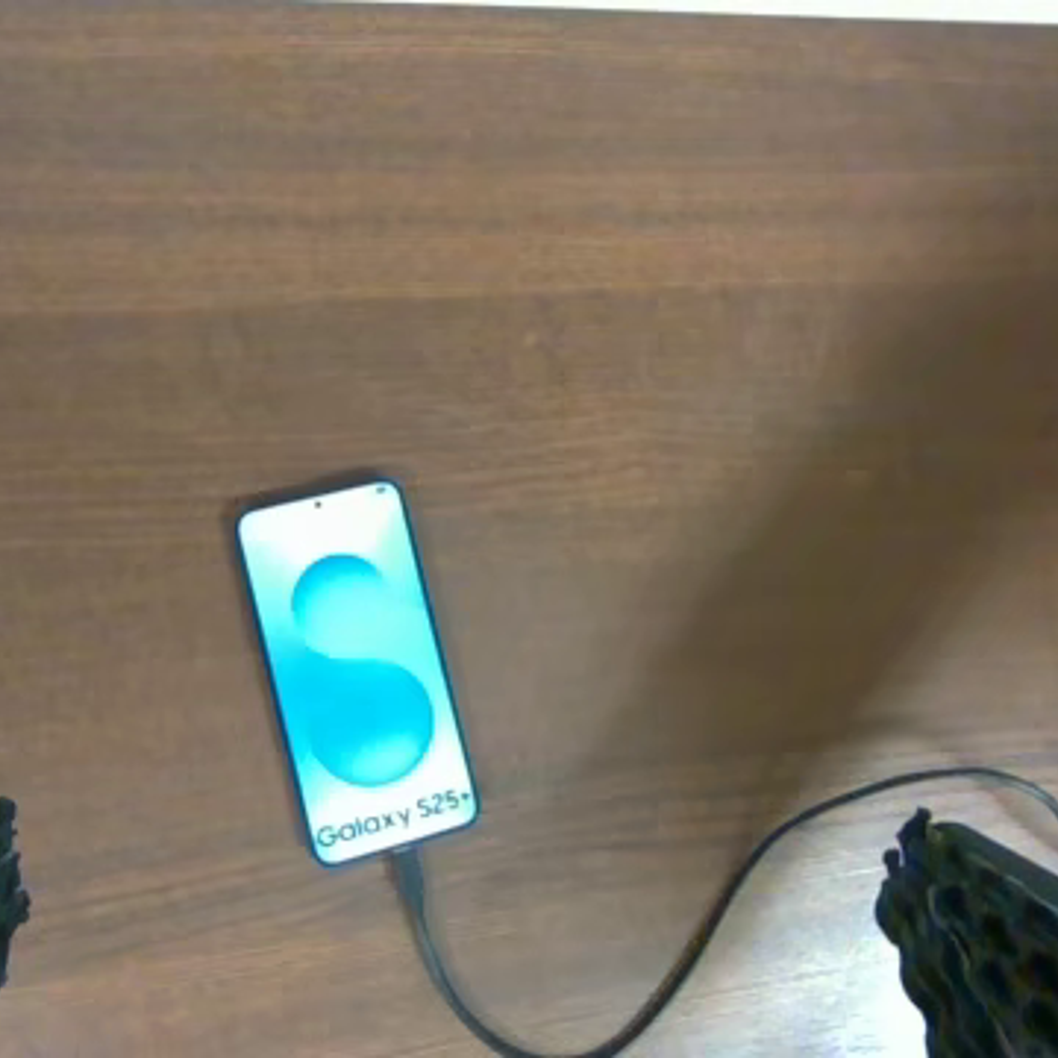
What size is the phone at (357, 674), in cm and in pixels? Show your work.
Actual size ≈ 15.8 cm
Edges: (313, 495), (400, 846)
Apparent size = √((400 − 313)² + (846 − 495)²) = 362 px
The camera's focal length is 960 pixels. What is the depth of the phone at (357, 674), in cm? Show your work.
Depth = focal length × actual size / apparent size = 960 × 15.8 / 362 = 41.9 cm
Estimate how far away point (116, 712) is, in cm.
40.4
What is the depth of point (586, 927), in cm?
43.5
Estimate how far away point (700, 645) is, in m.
0.460
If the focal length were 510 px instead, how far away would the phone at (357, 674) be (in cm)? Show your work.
Depth = focal length × actual size / apparent size = 510 × 15.8 / 362 = 22.3 cm
